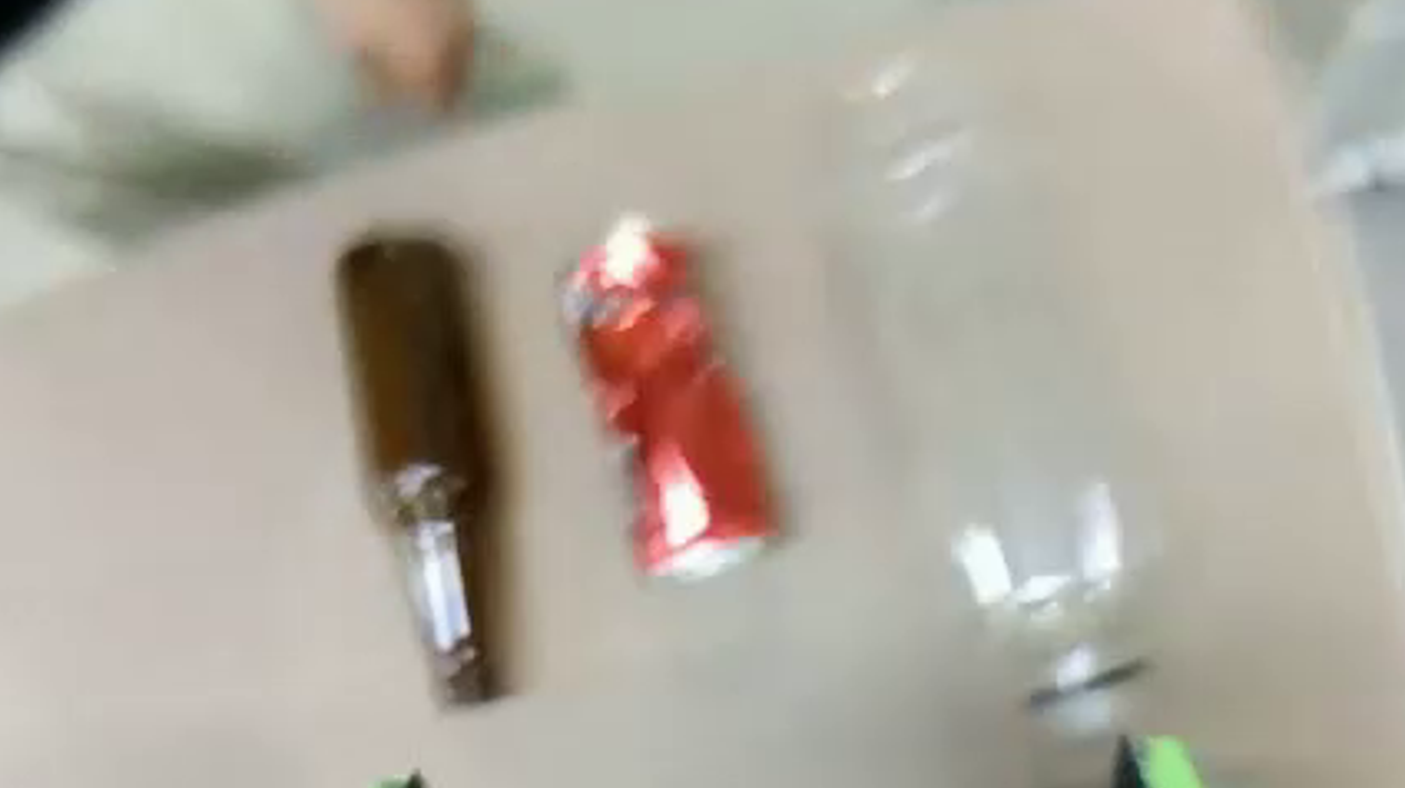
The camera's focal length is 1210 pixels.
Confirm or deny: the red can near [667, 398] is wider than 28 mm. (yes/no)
Yes
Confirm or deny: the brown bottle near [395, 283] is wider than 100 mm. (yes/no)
No
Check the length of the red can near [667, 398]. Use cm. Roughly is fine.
13
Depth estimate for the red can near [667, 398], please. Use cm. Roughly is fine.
43
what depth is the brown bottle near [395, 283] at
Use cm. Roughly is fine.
46
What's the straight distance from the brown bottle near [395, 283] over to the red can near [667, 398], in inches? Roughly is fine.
5
